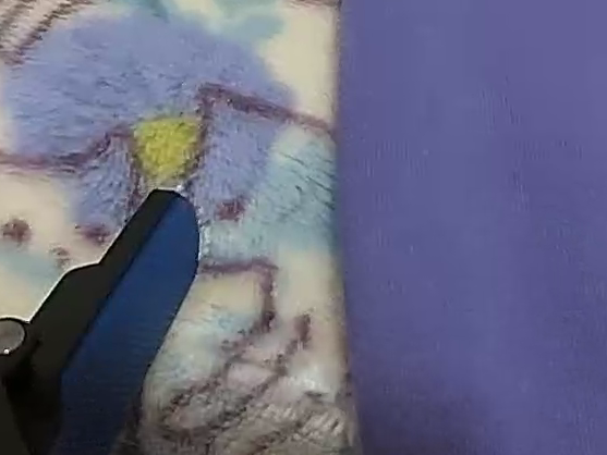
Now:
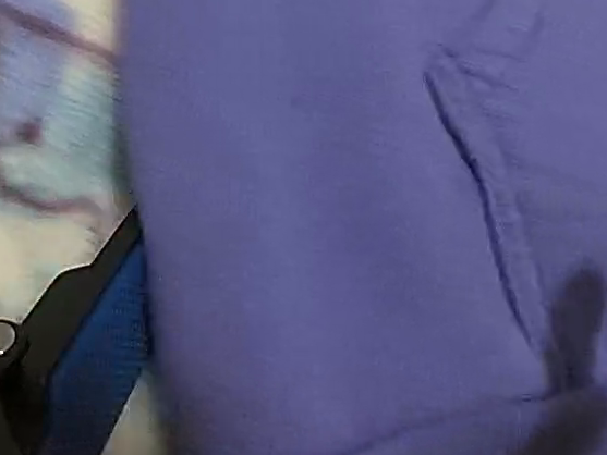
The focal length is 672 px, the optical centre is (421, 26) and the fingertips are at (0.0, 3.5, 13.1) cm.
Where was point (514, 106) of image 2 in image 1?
out of view
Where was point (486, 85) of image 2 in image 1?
out of view
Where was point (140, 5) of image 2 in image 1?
[353, 81]
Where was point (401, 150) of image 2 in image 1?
out of view
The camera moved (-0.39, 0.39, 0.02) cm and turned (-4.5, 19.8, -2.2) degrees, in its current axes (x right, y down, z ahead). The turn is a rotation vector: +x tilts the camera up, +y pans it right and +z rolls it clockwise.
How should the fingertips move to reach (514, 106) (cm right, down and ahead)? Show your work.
Match in image 1: out of view, so can't triangulate
Depth by eye ≈ 15.0 cm
Right of the camera = (x − centre x) × depth ÷ focal length = (514 − 421) × 15.0 ÷ 672 = 2.1 cm
Down from the camera = (y − centre y) × depth ÷ focal length = (106 − 26) × 15.0 ÷ 672 = 1.8 cm
Offset = (right, down, depth) − fingertips = (2.1, 1.8, 15.0) − (0.0, 3.5, 13.1) = (2.1, -1.7, 1.9) cm
Between the fingers? no
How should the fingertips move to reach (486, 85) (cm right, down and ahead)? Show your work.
Match in image 1: out of view, so can't triangulate
Depth by eye ≈ 15.1 cm
Right of the camera = (x − centre x) × depth ÷ focal length = (486 − 421) × 15.1 ÷ 672 = 1.5 cm
Down from the camera = (y − centre y) × depth ÷ focal length = (85 − 26) × 15.1 ÷ 672 = 1.3 cm
Offset = (right, down, depth) − fingertips = (1.5, 1.3, 15.1) − (0.0, 3.5, 13.1) = (1.5, -2.2, 2.0) cm
Between the fingers? no
